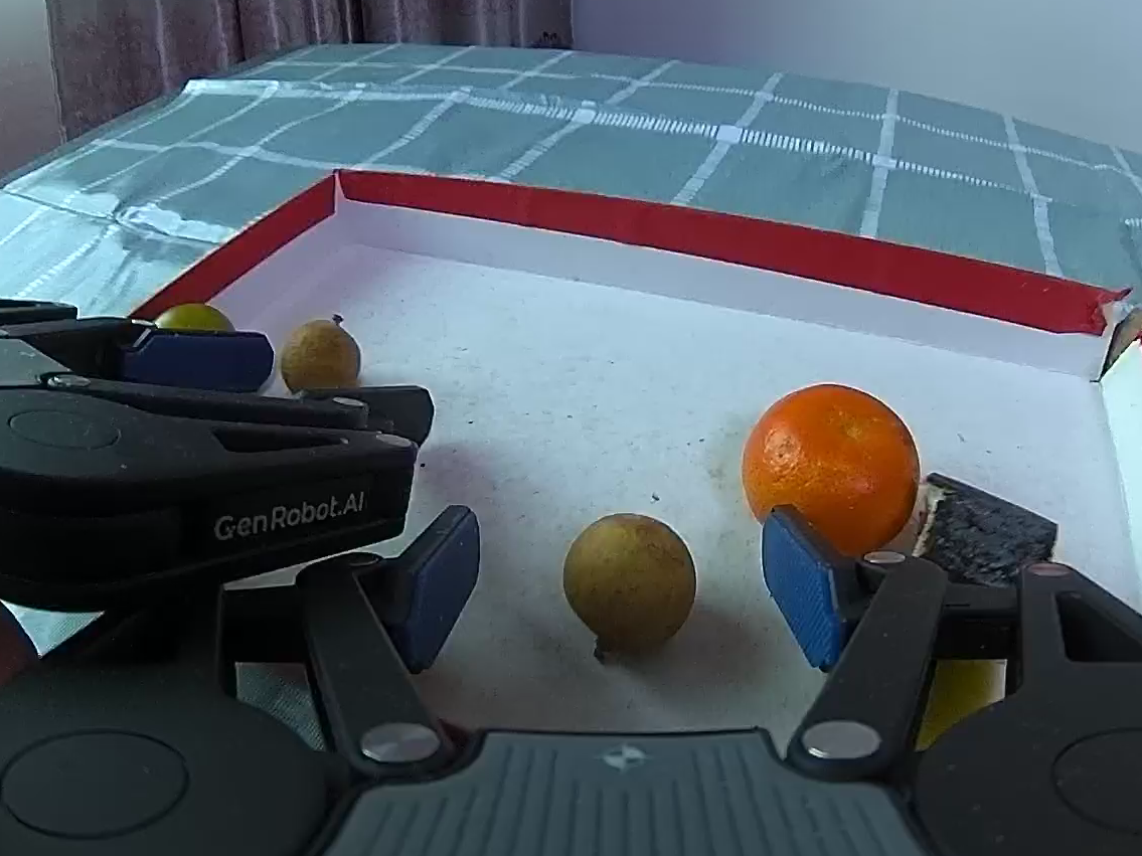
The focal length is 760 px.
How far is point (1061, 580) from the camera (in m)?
0.081
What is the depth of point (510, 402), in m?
0.227
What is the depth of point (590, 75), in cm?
54.0
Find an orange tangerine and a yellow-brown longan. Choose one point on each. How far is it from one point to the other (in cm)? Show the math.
Orange tangerine: at (832, 467), depth ≈ 17.0 cm
Yellow-brown longan: at (628, 582), depth ≈ 15.1 cm
Difference across the image ≈ 5.2 cm
Depth difference = 17.0 - 15.1 = 1.9 cm
Straight-line distance = √(difference across the image² + depth difference²) = √(5.2² + 1.9²) = 5.5 cm
